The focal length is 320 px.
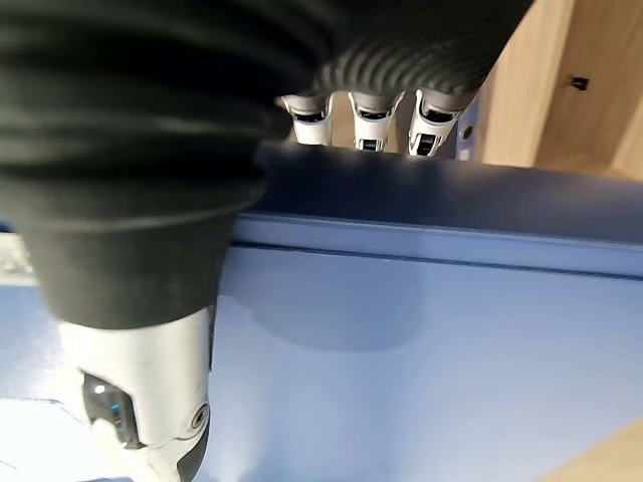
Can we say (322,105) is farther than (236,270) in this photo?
Yes

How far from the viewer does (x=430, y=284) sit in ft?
0.31

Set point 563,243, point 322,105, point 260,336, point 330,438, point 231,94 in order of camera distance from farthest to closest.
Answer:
point 330,438 > point 322,105 > point 260,336 > point 563,243 > point 231,94

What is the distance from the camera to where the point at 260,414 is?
16.0 cm

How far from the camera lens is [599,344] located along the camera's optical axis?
0.11m

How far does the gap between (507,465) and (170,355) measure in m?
0.20

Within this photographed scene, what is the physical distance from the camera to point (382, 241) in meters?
0.08

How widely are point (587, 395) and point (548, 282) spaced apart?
0.264 feet

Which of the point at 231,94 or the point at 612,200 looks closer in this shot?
the point at 231,94

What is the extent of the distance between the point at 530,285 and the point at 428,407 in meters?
0.08

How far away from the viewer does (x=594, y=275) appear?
8.7 centimetres

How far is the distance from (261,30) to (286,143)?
5.9 centimetres

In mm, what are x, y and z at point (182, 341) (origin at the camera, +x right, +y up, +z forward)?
(-28, -20, 72)

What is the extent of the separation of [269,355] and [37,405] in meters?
0.14

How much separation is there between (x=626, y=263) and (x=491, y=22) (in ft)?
0.23

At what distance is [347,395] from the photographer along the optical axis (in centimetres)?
14.4

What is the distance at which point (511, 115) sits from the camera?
18.89 inches

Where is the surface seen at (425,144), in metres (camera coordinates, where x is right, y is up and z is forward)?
(0.058, 0.054, 0.154)

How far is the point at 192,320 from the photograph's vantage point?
72 mm

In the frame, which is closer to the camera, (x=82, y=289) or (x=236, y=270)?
(x=82, y=289)

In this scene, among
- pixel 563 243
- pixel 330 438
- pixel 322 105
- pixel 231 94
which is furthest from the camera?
pixel 330 438

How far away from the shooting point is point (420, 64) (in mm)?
69

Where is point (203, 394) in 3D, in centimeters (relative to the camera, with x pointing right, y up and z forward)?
(-2.9, -3.9, 8.9)
